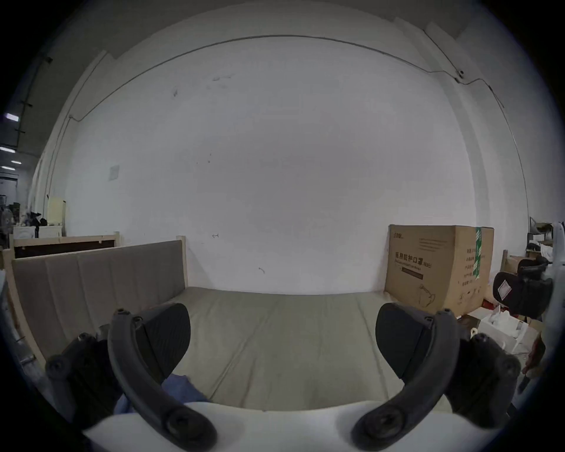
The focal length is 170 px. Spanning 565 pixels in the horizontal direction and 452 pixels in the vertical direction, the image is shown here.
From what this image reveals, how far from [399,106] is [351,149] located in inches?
31.09

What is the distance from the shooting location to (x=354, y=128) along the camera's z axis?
1.070 m

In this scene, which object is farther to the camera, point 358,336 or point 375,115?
point 375,115

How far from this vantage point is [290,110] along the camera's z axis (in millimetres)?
1090

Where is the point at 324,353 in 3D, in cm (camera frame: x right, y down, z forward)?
(15.4, 46.6, 48.9)

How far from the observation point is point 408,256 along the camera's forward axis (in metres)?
0.841

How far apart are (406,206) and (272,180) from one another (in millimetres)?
1033

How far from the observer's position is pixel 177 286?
0.957 m

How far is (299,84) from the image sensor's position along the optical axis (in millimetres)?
1081

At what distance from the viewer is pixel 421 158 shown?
3.387ft

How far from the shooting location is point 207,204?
3.672 feet

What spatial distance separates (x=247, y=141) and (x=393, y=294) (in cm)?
151.9

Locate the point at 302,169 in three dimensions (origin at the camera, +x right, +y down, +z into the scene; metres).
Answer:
(0.131, -0.391, 1.097)

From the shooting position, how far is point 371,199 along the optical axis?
108.2cm

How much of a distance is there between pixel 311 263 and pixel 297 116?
3.573ft

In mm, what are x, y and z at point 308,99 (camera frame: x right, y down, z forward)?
(206, -1027, 1081)

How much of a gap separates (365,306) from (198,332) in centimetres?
89.1

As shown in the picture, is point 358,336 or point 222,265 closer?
point 358,336

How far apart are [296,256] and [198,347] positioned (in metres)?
0.797

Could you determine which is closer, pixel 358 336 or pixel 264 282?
pixel 358 336

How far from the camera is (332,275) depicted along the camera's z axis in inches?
43.11
